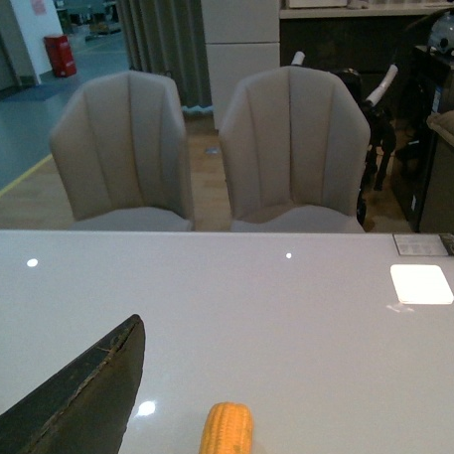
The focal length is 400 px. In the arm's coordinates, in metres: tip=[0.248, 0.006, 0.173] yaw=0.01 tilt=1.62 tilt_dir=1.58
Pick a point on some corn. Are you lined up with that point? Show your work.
Corn: at (226, 441)
Spot straight below the gripper: below the picture
Offset right in the picture ≈ -0.061 m
Offset up in the picture ≈ 0.161 m
Picture right, in the arm's axes = (cos(yaw), sin(yaw)) = (cos(0.01), sin(0.01)) = (1.000, 0.010)
Picture up, in the arm's axes = (-sin(yaw), cos(yaw)) = (-0.010, 1.000)
Move = offset right * picture right + offset up * picture up = -0.061 * (1.000, 0.010) + 0.161 * (-0.010, 1.000) = (-0.063, 0.160) m
Target = tip + move = (0.248, 0.006) + (-0.063, 0.160) = (0.185, 0.166) m
Length of the move = sqrt((-0.063)^2 + 0.160^2) = 0.172 m
Lined up (within 0.02 m)? 0.172 >= 0.02, so no
